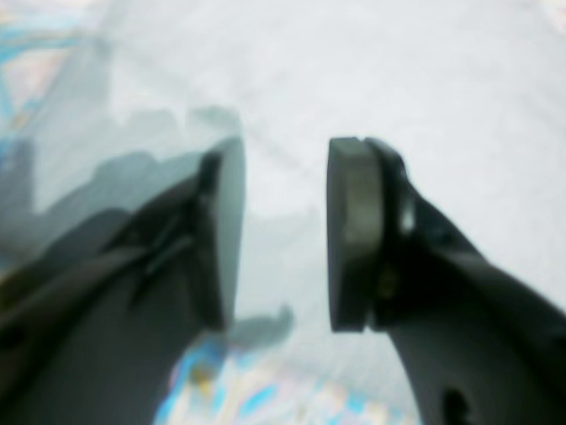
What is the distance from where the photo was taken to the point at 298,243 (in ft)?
0.708

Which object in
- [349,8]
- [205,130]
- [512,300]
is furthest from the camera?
[349,8]

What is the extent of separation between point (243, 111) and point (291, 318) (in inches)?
3.86

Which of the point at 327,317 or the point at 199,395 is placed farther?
the point at 327,317

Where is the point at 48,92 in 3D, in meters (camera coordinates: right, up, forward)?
(-0.089, 0.045, 0.174)

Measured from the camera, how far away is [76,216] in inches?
6.70

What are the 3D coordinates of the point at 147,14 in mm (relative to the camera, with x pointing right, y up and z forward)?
(-59, 87, 200)

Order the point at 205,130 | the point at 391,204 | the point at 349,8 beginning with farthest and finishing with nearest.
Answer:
the point at 349,8 > the point at 205,130 > the point at 391,204

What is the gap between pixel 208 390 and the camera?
182mm

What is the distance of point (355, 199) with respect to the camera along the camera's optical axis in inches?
3.58

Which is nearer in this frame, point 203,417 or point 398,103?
point 203,417

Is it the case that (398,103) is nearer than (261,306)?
No

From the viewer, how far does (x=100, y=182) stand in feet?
0.580

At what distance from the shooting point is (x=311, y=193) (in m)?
0.225

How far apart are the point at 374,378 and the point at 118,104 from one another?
0.559 ft

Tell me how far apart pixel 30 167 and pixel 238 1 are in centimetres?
12.7

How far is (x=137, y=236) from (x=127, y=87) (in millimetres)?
125

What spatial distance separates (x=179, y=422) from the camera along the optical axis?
174 mm

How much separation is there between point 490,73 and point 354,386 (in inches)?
9.51

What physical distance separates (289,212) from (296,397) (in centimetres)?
8.2

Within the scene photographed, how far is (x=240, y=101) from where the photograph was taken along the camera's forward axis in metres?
0.215

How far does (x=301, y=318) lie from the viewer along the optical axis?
0.685 ft

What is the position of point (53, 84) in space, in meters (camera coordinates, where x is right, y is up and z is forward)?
(-0.088, 0.049, 0.176)
